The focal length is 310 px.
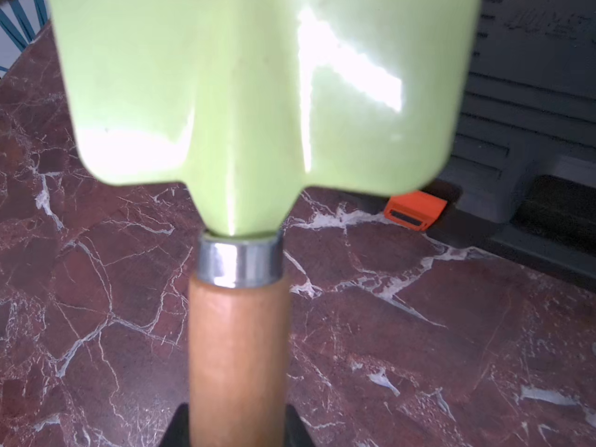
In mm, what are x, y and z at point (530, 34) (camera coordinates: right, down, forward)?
(171, -132, 287)

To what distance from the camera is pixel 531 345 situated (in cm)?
28.5

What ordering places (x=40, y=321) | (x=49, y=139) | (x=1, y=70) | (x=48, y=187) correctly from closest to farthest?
1. (x=40, y=321)
2. (x=48, y=187)
3. (x=49, y=139)
4. (x=1, y=70)

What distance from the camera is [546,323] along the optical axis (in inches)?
11.44

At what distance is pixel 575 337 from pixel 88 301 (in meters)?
0.438

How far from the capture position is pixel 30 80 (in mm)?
418

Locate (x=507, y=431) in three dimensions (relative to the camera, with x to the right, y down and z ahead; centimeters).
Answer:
(15.3, 14.7, 26.5)

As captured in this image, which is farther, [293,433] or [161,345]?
[161,345]

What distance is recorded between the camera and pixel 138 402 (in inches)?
10.68

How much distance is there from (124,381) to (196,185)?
1.009 feet

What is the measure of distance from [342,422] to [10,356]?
0.354 meters

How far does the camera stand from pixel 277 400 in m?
0.062

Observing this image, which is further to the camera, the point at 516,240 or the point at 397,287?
the point at 397,287

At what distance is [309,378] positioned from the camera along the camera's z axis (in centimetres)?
27.8

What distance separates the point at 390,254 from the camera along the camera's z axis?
312mm

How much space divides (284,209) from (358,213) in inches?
10.67

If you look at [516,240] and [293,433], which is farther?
[516,240]

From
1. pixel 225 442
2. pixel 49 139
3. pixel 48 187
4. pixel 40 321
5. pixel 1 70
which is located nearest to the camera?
pixel 225 442

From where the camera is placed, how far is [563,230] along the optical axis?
29.7 centimetres

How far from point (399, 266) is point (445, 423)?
11.9 cm

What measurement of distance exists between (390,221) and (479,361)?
0.415ft

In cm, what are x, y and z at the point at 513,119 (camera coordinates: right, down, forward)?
(14.7, -6.7, 26.2)

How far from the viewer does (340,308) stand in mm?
297
